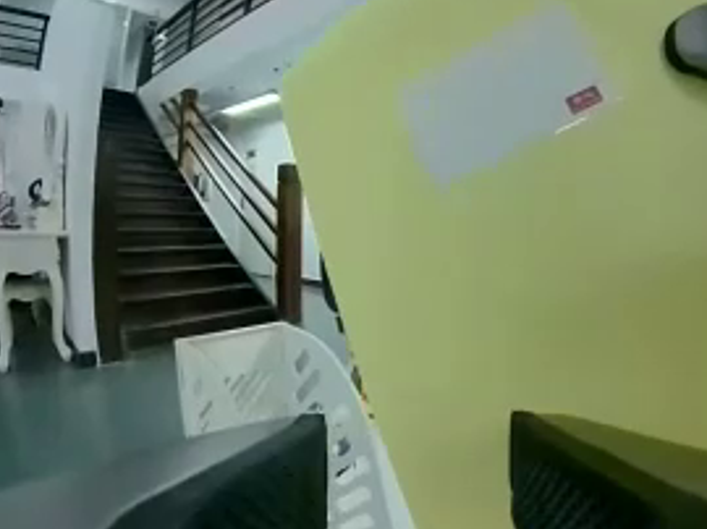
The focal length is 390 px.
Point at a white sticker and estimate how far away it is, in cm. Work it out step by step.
Location: (532, 82)
Edge pixels: (414, 140), (592, 51)
Size in the image = √((592 − 414)² + (140 − 51)²) = 199 px
True size ≈ 8.8 cm
Depth = focal length × true size ÷ size in the image = 390 × 8.8 ÷ 199 = 17.2 cm
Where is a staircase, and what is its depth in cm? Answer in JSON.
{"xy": [166, 278], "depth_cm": 265.7}
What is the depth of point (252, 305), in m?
2.942
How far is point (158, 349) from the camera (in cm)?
214.2
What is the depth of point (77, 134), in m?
1.789
